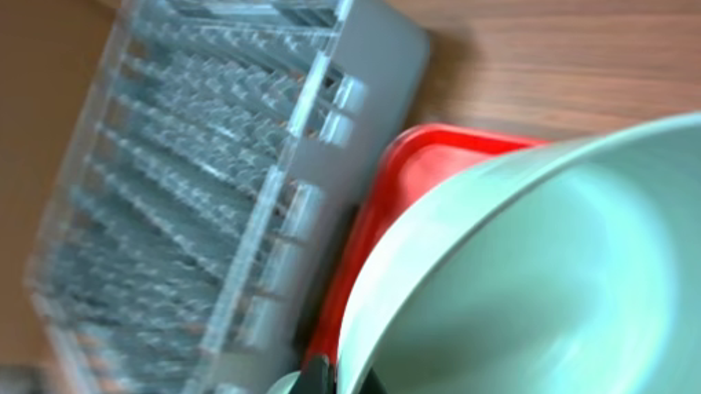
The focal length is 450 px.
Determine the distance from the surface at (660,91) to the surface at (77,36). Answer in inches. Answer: The surface at (77,36) lies at a distance from the surface at (660,91) of about 34.1 inches.
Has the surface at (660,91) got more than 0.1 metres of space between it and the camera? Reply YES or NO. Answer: YES
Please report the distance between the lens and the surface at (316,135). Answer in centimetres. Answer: From where the picture was taken, the surface at (316,135) is about 35.8 centimetres away.
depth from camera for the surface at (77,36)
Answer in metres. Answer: Measured from the camera, the surface at (77,36) is 0.780 metres away.
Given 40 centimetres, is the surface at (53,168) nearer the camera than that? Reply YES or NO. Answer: NO
